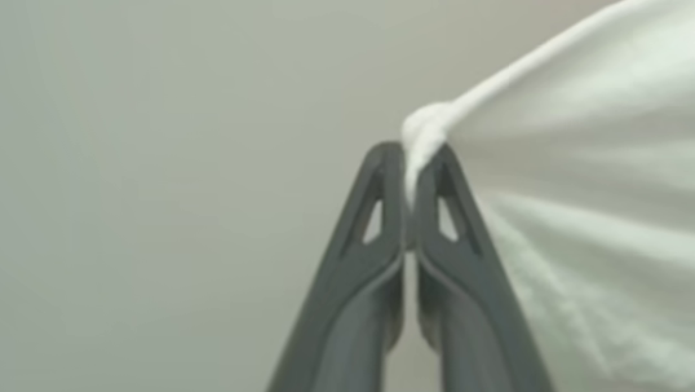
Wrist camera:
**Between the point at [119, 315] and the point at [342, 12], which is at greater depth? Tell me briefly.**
Looks like the point at [119, 315].

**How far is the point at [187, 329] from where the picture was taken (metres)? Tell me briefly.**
Approximately 0.359 m.

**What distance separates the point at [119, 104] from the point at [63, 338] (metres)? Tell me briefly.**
0.146 m or so.

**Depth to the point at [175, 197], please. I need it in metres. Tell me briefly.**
0.317 m from the camera.

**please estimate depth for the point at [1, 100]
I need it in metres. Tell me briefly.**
Depth: 0.287 m.

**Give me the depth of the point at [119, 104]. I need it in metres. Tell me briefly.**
Approximately 0.291 m.

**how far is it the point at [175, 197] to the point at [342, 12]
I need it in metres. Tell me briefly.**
roughly 0.124 m

